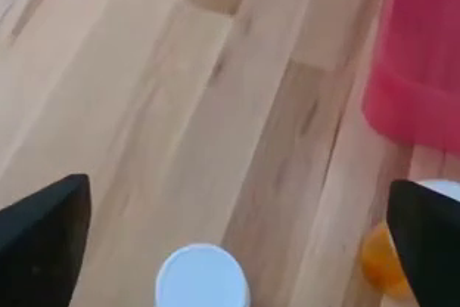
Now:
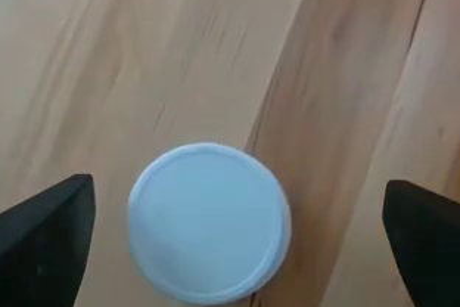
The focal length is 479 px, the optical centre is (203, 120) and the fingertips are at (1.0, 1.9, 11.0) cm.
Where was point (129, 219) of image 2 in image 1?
[156, 292]
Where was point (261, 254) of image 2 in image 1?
out of view
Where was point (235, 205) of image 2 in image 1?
[220, 281]
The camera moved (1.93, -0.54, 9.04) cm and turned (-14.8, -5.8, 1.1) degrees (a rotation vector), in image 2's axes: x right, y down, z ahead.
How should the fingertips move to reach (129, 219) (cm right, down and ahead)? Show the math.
Match in image 1: (156, 292)
Lens distortion: small
Corrected for the turn = (156, 292) rotated by (14.8, 5.8, -1.1) degrees = (208, 161)
Disparity in x = 208 − 129 = 79 px
Pixels from centre = 208 − 203 = 5 px
Depth = (focal length × move right − pixels from centre × move ahead) ÷ disparity = (479 × 1.93 − 5 × 9.04) ÷ 79 = (924.47 − 45.2) ÷ 79 = 879.27 ÷ 79 = 11.1 cm
Right of the camera = (x − centre x) × depth ÷ focal length = (129 − 203) × 11.1 ÷ 479 = -1.7 cm
Down from the camera = (y − centre y) × depth ÷ focal length = (219 − 120) × 11.1 ÷ 479 = 2.3 cm
From the fingertips = (right, down, depth) − fingertips = (-1.7, 2.3, 11.1) − (1.0, 1.9, 11.0) = (-2.7, 0.4, 0.1) cm
Between the fingers? maybe
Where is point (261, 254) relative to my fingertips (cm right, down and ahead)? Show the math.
Match in image 1: out of view, so can't triangulate
Depth ≈ 10.4 cm
Right of the camera = (x − centre x) × depth ÷ focal length = (261 − 203) × 10.4 ÷ 479 = 1.3 cm
Down from the camera = (y − centre y) × depth ÷ focal length = (254 − 120) × 10.4 ÷ 479 = 2.9 cm
From the fingertips = (right, down, depth) − fingertips = (1.3, 2.9, 10.4) − (1.0, 1.9, 11.0) = (0.3, 1.0, -0.6) cm
Between the fingers? yes
